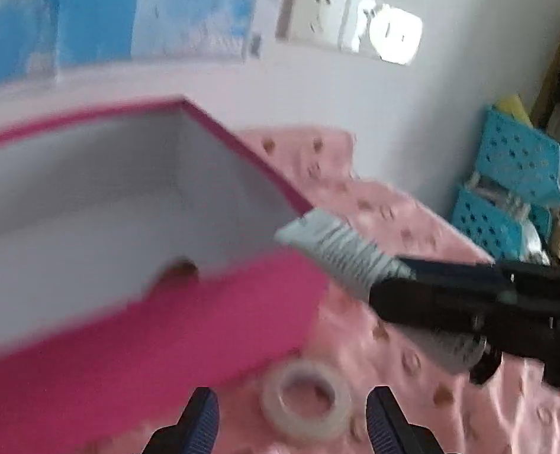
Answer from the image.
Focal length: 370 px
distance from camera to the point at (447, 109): 669 mm
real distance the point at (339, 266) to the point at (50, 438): 170 mm
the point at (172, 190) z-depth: 383 mm
